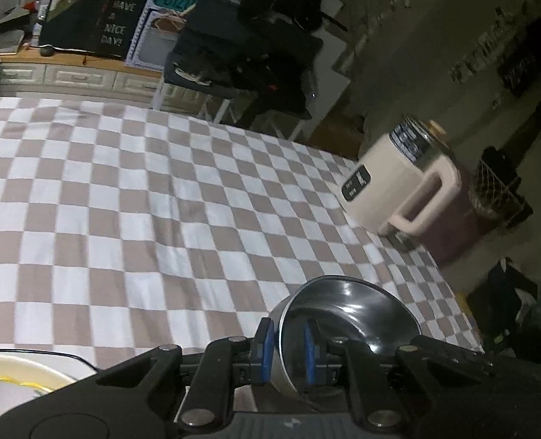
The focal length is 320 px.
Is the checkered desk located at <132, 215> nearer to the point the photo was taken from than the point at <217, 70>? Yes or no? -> yes
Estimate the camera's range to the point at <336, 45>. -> Roughly 202.7 centimetres.
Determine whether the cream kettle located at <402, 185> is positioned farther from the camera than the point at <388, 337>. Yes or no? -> yes
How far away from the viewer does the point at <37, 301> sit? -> Depth: 22.5 centimetres.
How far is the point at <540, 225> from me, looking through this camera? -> 164.6 centimetres, roughly.
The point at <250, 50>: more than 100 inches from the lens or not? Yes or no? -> no
